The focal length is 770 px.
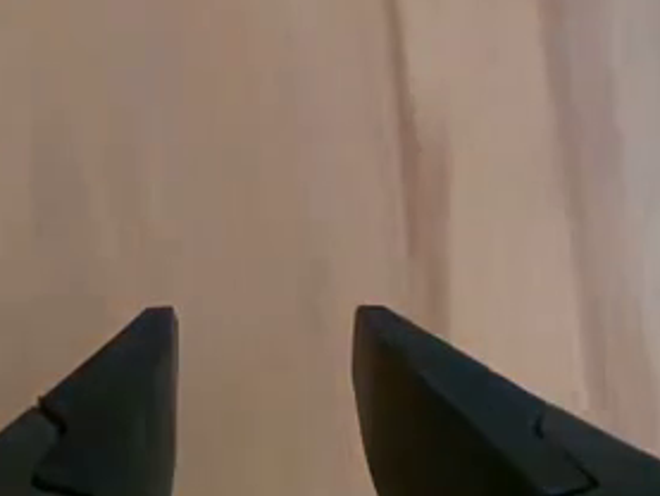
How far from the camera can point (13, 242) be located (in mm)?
132

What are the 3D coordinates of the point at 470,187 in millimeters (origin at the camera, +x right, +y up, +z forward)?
(32, 15, 190)

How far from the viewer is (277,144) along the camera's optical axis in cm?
16.4

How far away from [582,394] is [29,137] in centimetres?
14.1

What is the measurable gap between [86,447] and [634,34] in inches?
8.32

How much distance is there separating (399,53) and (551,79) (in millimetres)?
48

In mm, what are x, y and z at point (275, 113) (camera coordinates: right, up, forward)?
(-12, 29, 165)

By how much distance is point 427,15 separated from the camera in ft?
0.630

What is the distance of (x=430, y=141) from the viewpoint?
0.186 m

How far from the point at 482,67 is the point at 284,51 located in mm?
56

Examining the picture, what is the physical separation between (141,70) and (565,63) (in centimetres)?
11.9

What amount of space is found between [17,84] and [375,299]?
0.086 m

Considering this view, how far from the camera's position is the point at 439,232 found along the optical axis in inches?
7.21

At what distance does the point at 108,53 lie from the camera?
0.480 feet

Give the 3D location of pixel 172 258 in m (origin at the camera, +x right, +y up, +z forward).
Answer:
(-0.031, -0.002, 0.148)

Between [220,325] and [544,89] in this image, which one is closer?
[220,325]

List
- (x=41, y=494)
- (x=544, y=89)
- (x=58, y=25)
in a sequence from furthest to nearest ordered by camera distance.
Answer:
(x=544, y=89), (x=58, y=25), (x=41, y=494)

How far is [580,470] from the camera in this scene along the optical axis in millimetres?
68

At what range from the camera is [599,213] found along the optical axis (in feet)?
0.693

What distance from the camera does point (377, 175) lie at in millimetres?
176

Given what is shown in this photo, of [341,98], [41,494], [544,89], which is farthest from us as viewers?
[544,89]

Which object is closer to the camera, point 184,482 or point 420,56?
point 184,482

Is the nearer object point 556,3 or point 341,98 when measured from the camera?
point 341,98
